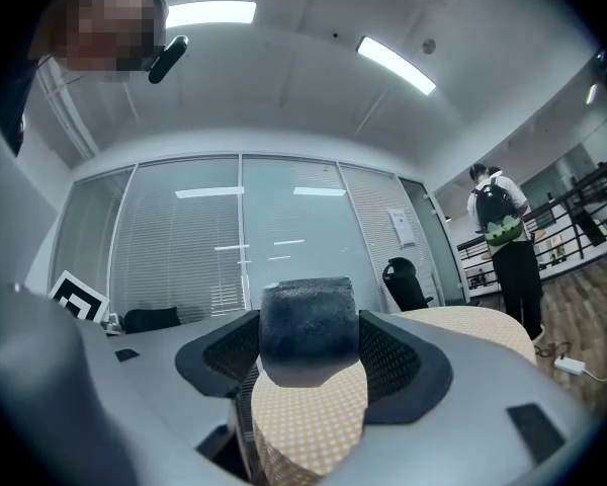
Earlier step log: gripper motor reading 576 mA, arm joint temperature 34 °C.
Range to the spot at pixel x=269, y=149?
about 141.1 cm
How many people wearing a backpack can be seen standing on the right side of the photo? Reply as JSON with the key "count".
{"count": 1}
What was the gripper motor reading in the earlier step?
The gripper motor reading was 576 mA.
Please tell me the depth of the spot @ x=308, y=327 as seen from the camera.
about 8.2 cm
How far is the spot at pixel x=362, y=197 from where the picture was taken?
about 156.4 cm
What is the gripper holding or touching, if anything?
The gripper is holding a dark, blue-grey object with a roughly block-like shape between its jaws.
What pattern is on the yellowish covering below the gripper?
A yellow and white check
